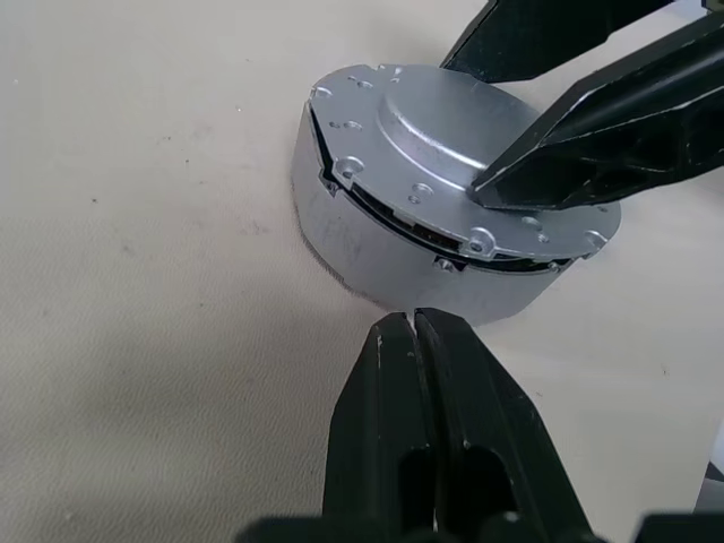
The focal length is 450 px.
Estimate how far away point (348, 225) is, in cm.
11.7
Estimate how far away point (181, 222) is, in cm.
13.1
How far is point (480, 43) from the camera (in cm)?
13.8
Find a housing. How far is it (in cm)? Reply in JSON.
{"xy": [373, 255], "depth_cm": 11.8}
